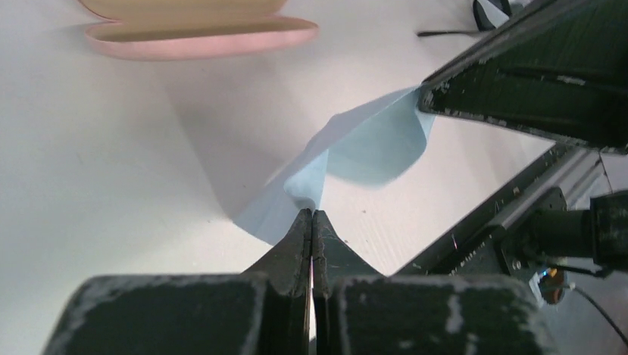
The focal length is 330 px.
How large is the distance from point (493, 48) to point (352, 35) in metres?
0.235

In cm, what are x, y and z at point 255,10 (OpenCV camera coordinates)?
(-4.9, -13.9, 27.3)

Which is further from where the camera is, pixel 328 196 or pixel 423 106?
pixel 328 196

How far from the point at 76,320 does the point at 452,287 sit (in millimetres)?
37

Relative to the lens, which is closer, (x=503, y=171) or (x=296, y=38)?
(x=296, y=38)

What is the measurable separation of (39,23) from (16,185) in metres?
0.102

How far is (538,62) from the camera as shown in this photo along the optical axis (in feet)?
0.409

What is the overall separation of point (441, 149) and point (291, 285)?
35.5cm

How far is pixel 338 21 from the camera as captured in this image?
0.332m

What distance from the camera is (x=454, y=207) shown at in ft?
1.242

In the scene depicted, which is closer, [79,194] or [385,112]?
[385,112]

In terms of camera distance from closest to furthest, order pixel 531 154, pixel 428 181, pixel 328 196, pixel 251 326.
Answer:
1. pixel 251 326
2. pixel 328 196
3. pixel 428 181
4. pixel 531 154

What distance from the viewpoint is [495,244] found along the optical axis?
0.400m

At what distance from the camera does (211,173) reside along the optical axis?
0.243 meters

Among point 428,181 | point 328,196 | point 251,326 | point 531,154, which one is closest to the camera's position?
point 251,326

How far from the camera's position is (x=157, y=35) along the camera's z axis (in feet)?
0.738

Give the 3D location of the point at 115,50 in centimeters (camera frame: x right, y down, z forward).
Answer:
(-11.0, -7.0, 18.0)

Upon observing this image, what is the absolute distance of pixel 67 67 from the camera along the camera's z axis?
0.679 feet

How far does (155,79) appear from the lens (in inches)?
9.17

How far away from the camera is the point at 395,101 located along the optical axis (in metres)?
0.151

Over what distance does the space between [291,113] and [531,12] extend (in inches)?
7.54

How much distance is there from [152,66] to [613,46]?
10.01 inches

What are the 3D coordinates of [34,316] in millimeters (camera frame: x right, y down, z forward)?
(-155, 77, 180)
